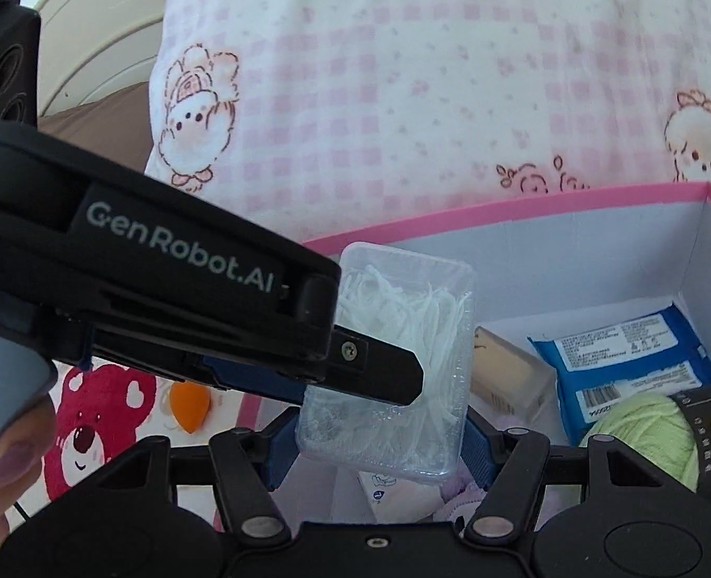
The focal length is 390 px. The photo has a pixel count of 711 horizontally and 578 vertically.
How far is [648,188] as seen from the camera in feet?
0.604

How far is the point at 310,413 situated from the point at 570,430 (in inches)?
6.35

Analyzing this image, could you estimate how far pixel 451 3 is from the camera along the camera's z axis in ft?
0.874

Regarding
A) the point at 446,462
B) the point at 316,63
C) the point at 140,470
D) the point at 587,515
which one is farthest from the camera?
the point at 316,63

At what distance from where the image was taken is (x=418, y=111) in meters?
0.305

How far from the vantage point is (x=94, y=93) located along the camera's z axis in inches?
20.19

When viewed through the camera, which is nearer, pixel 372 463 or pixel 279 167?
pixel 372 463

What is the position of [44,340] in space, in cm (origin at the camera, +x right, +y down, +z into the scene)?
(-7.6, 1.0, 7.2)

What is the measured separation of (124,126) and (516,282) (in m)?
0.512

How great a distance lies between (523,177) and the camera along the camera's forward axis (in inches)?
11.44

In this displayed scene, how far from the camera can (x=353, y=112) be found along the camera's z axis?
31.5cm

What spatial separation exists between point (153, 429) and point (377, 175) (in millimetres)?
333

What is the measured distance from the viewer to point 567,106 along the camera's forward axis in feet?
0.865

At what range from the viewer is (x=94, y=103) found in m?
0.494

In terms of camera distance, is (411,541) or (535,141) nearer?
(411,541)

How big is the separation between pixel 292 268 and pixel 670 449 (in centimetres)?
17.3

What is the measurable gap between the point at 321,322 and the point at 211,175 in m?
0.304

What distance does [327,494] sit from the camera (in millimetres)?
239

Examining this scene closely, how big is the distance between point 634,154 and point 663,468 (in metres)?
0.250

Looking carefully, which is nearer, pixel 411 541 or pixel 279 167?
pixel 411 541

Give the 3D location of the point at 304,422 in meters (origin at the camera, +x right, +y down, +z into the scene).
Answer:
(-0.017, 0.043, 0.120)

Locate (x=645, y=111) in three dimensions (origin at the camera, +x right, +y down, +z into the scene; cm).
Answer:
(23.9, -15.8, 23.7)

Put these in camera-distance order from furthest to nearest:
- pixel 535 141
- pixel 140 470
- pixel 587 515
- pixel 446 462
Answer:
pixel 535 141 > pixel 446 462 > pixel 140 470 > pixel 587 515
